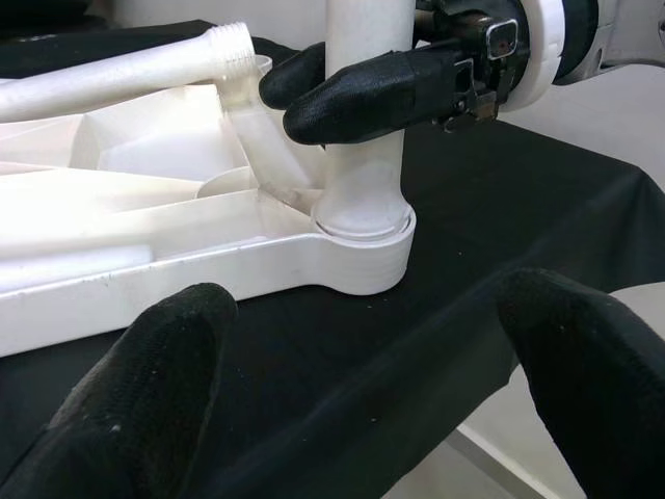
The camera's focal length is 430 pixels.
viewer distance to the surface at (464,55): 15.3 centimeters
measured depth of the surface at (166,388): 6.7 centimeters
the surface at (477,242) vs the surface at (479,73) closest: the surface at (479,73)
